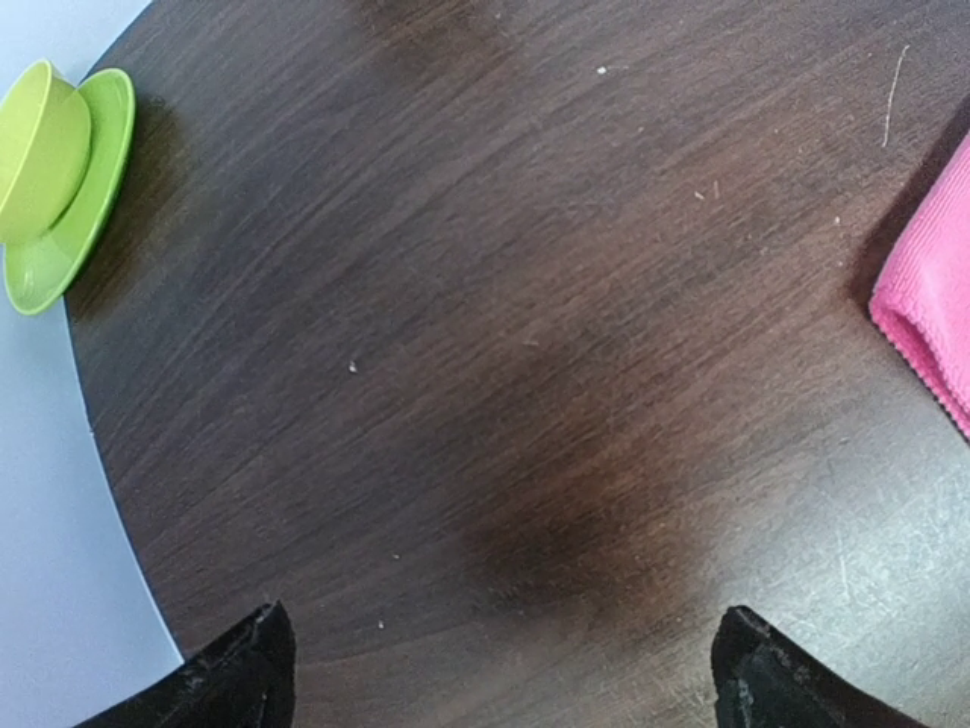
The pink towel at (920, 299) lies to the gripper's right.
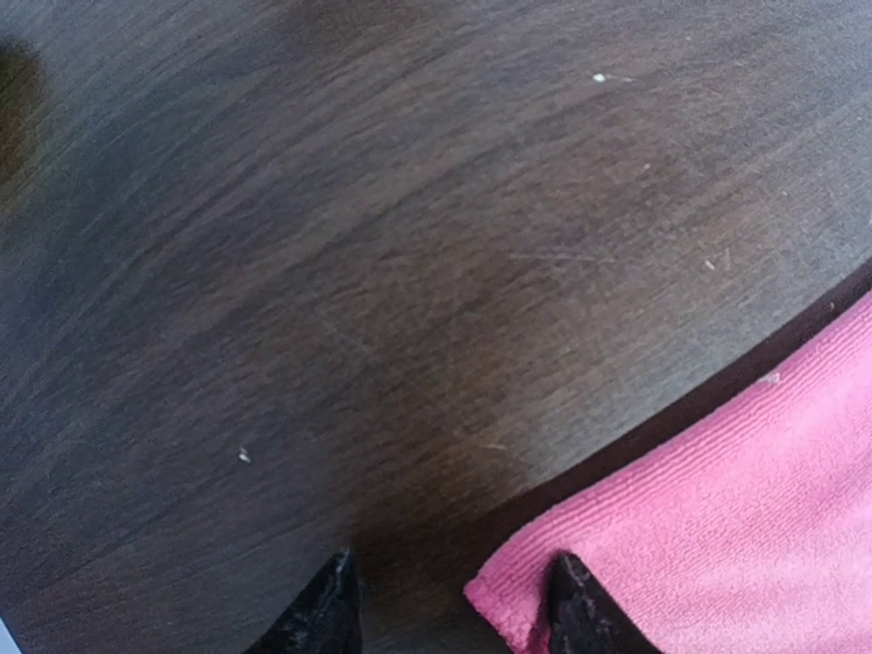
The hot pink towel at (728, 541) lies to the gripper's right.
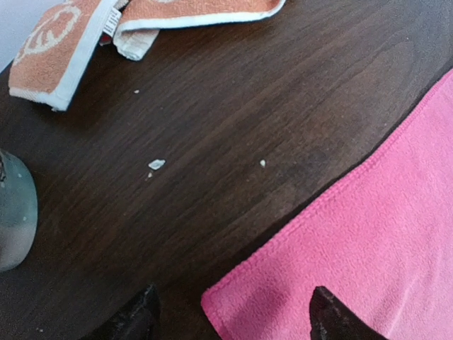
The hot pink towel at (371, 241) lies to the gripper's right.
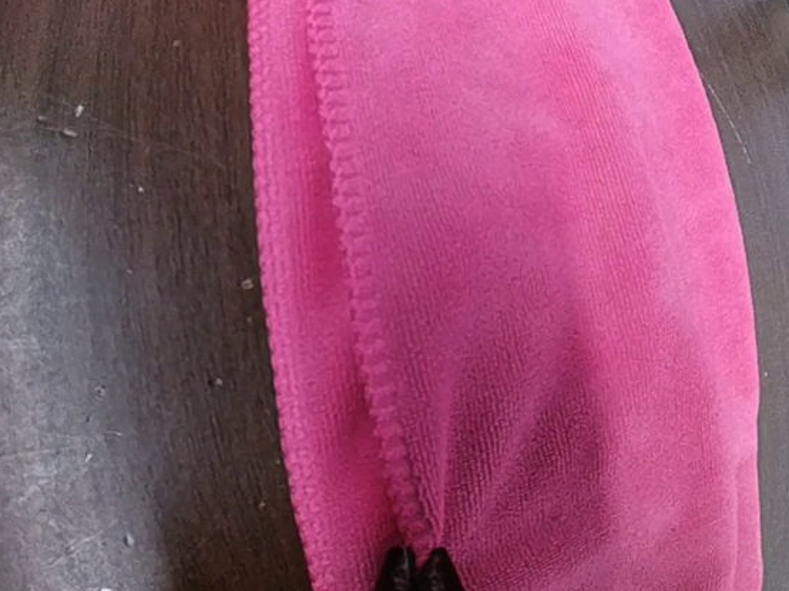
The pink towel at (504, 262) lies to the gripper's right.
